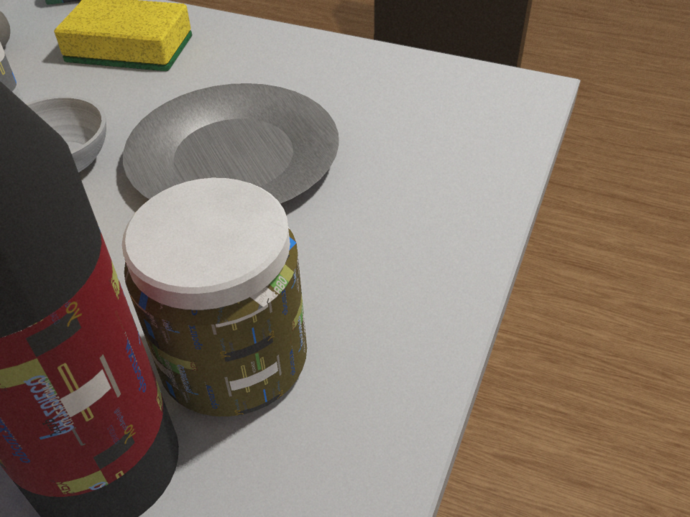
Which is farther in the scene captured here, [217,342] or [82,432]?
[217,342]

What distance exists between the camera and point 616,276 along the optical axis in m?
1.41

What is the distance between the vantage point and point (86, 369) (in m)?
0.27

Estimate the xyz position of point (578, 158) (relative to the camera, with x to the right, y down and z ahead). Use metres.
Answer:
(0.548, -0.235, 1.666)

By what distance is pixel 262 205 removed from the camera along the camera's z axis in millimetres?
344

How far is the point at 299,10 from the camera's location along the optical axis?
2.19m

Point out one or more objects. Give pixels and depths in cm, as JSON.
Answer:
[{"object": "sponge", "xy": [124, 34], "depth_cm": 60.5}]

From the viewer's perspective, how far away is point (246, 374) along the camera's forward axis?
1.155ft

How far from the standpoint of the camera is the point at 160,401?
336 mm

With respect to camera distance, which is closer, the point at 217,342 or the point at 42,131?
the point at 42,131

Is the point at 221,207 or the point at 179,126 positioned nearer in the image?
the point at 221,207

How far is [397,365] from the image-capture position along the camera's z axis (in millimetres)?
403

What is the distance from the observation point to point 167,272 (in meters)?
0.32

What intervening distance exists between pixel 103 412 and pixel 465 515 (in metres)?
0.90

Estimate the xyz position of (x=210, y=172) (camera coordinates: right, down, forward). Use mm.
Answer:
(-98, -63, 518)

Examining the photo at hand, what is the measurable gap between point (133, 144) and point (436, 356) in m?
0.28

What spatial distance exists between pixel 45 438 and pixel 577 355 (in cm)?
114.2

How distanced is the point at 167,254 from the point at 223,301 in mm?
35
